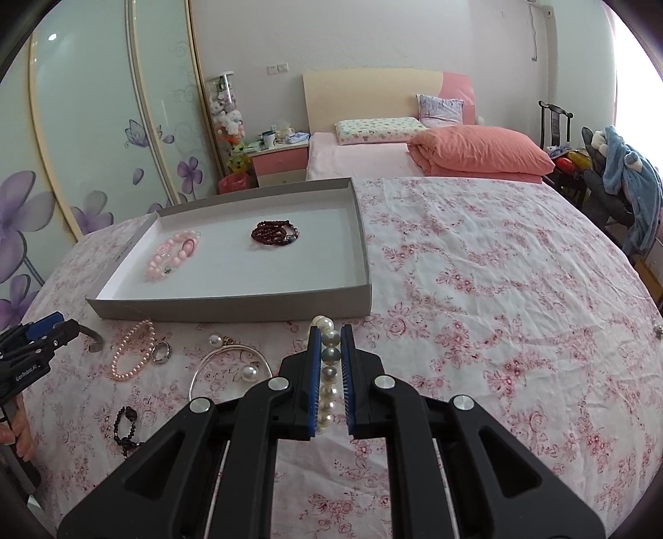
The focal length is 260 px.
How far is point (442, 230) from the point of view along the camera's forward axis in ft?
0.892

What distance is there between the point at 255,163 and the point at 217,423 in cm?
204.0

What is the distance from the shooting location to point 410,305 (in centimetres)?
20.1

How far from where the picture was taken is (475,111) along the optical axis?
1703mm

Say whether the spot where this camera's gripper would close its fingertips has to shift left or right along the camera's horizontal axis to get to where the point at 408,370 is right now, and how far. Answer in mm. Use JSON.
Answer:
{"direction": "right", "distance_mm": 52}

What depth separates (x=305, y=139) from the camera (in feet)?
5.926

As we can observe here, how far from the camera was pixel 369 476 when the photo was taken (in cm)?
10.9

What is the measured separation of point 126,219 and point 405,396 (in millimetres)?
1468

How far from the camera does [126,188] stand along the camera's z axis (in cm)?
98.7

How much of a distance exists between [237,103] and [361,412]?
2.388 metres

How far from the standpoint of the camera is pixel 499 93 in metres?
1.621

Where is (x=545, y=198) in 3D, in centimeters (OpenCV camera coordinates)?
(39.2, -12.9, 32.9)

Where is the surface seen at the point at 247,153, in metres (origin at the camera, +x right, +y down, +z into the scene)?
(-0.651, -0.905, 1.781)

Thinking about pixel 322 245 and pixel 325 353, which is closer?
pixel 325 353

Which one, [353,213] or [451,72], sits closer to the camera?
[353,213]

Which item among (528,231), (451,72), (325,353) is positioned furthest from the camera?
(451,72)

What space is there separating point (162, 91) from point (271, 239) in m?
1.785

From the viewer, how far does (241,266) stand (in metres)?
0.261

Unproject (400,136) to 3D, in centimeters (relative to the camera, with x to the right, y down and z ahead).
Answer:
(47.7, -91.3, 154.5)

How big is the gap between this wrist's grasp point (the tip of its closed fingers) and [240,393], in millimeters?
85

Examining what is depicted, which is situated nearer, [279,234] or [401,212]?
[279,234]

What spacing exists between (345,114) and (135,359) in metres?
2.144

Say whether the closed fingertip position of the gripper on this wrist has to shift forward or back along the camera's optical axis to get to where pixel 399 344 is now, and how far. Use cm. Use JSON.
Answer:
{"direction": "forward", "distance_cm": 4.6}

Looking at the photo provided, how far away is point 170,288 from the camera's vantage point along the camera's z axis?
24.7cm

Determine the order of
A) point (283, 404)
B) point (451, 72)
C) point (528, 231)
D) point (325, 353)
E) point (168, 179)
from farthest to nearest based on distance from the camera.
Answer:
point (451, 72) > point (168, 179) > point (528, 231) > point (325, 353) > point (283, 404)

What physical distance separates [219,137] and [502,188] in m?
2.132

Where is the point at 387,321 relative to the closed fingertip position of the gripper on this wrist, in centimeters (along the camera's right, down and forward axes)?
(4.2, 0.4, 6.3)
